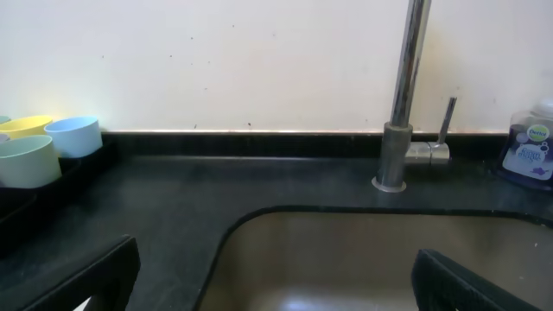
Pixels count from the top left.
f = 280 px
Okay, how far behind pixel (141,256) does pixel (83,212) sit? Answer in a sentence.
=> Behind pixel (141,256), at a greater camera distance, sits pixel (83,212), by 7.4 cm.
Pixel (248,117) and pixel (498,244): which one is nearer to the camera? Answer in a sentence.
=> Pixel (248,117) and pixel (498,244) differ in depth, and the closer of them is pixel (498,244).
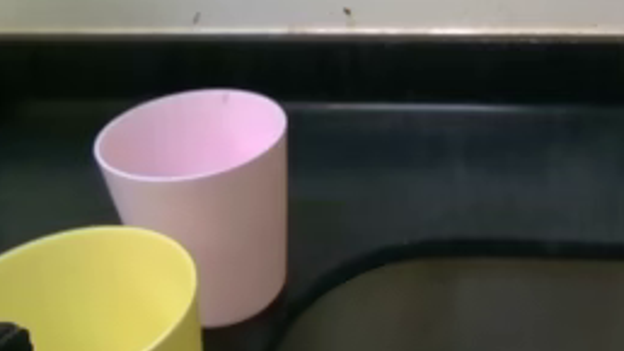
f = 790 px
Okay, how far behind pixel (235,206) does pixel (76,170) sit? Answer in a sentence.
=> Behind pixel (235,206), at a greater camera distance, sits pixel (76,170), by 16.6 cm.
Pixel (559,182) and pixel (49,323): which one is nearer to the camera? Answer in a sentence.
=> Pixel (559,182) and pixel (49,323) differ in depth, and the closer of them is pixel (49,323).
